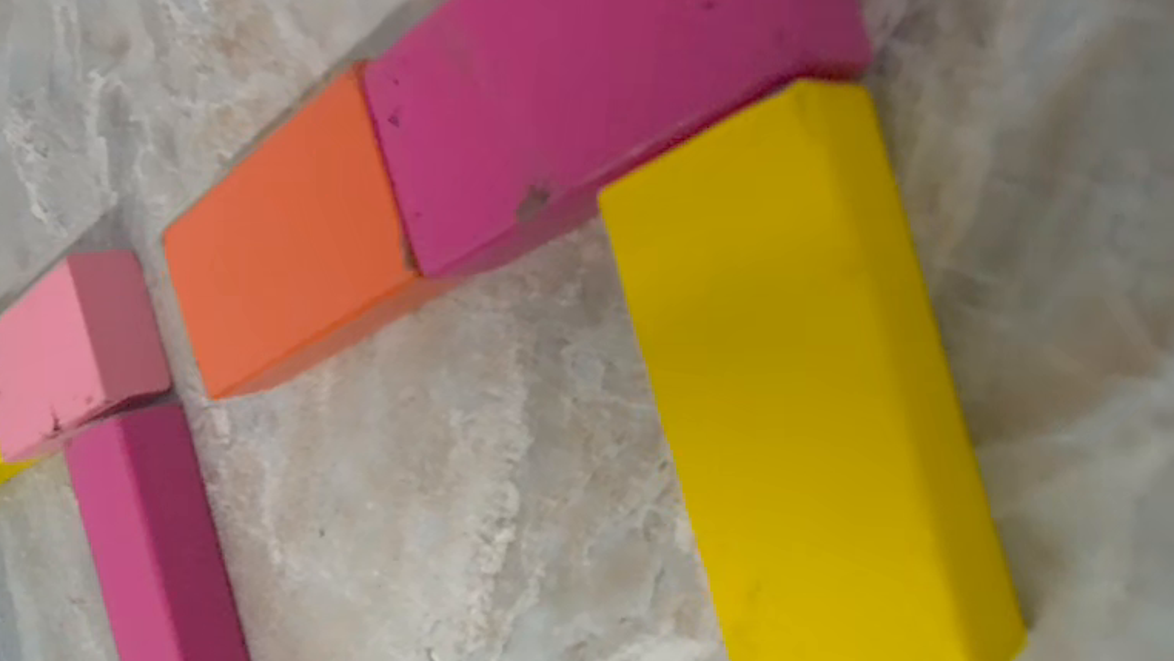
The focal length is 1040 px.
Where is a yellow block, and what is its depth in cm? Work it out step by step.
Position in the image: (811, 402)
Endpoints: (671, 449), (949, 368)
Size in the image = sqrt((949 - 671)^2 + (449 - 368)^2) = 290 px
True size ≈ 3.1 cm
Distance = focal length * true size / size in the image = 1040 * 3.1 / 290 = 11.1 cm
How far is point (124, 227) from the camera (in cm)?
21.9
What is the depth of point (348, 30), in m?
0.16
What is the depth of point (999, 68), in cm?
10.3
